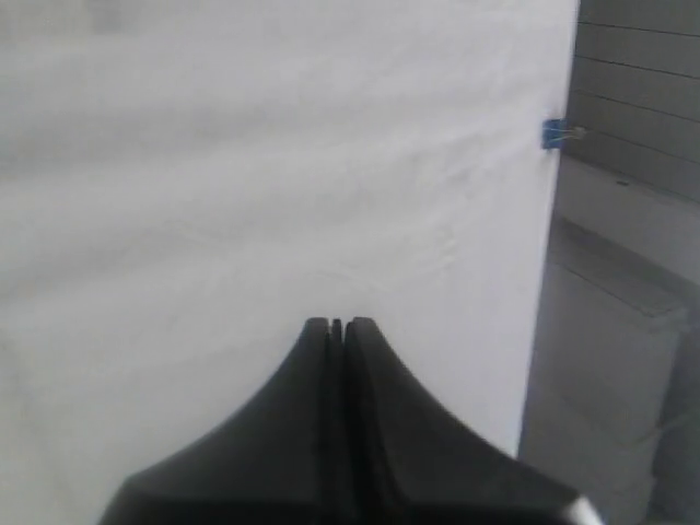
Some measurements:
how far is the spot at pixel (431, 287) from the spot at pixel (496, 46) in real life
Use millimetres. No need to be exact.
Roughly 408 mm.

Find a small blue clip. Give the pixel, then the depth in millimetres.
(556, 133), 954 mm

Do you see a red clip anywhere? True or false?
False.

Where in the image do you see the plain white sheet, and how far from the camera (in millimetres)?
(273, 164), 748 mm

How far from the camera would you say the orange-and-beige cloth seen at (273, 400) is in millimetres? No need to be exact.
No orange-and-beige cloth in view.

